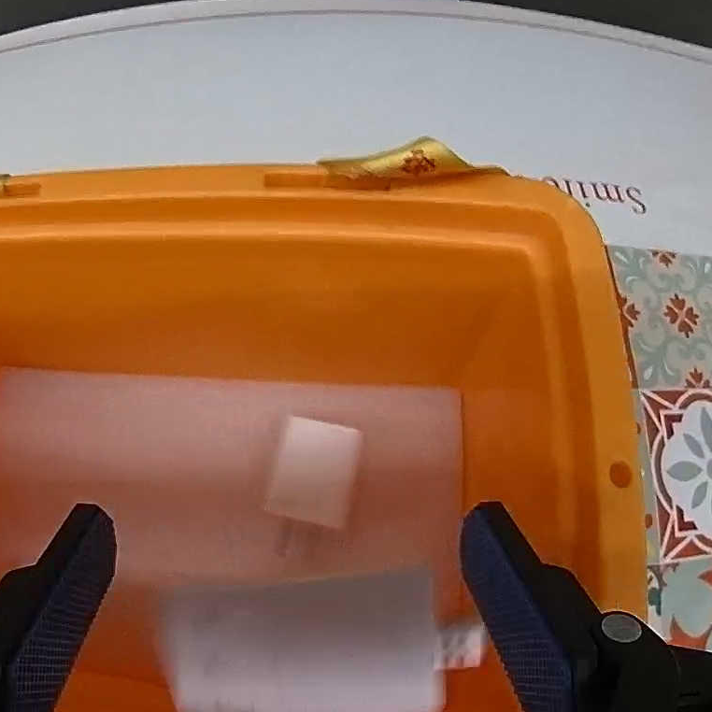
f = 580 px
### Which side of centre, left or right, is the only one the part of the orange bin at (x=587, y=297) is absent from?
left

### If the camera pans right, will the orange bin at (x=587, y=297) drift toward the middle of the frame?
yes

